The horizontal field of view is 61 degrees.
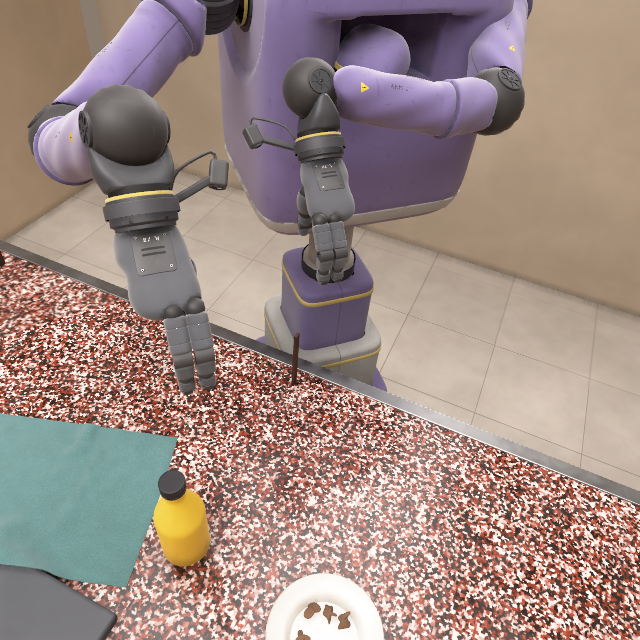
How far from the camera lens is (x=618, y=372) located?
89.90 inches

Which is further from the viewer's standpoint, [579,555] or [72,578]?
[579,555]

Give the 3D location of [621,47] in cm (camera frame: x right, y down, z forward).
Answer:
(107.6, -97.3, 192.3)

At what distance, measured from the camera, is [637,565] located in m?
0.795

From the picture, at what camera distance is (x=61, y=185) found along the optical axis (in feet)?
9.236

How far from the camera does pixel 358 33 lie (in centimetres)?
80.0

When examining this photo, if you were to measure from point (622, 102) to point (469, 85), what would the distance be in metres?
1.682

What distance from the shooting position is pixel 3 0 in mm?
2202

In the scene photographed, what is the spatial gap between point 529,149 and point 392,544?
197.8cm

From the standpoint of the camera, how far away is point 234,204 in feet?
9.748

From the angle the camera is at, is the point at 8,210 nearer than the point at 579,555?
No

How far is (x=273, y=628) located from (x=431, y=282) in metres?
2.105

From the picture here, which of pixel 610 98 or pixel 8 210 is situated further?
pixel 8 210

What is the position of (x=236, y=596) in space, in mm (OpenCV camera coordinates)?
(-112, 372, 725)

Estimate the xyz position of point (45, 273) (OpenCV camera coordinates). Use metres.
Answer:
(-0.587, -0.099, 1.152)

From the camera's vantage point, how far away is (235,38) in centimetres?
89.9

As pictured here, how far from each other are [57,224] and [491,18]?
2489 mm

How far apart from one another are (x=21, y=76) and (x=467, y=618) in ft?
8.864

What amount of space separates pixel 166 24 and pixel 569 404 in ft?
6.542

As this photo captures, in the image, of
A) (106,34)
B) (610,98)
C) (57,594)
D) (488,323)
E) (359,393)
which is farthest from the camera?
(106,34)

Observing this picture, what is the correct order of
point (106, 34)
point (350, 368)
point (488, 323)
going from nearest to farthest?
point (350, 368)
point (488, 323)
point (106, 34)

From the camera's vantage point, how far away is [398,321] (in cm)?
240.7

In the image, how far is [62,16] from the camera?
247.9cm
